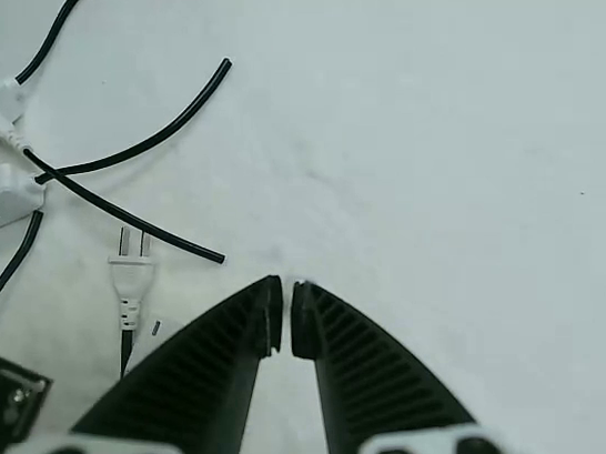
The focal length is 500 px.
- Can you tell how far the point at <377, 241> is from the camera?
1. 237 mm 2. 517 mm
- 1
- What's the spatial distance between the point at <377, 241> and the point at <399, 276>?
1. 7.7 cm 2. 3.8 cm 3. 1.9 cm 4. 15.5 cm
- 3
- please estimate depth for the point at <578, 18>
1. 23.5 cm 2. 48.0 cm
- 1
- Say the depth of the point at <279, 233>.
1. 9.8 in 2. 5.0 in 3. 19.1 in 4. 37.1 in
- 1
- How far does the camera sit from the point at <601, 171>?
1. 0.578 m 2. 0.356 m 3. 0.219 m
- 3
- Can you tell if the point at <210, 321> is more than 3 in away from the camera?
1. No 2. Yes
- 2
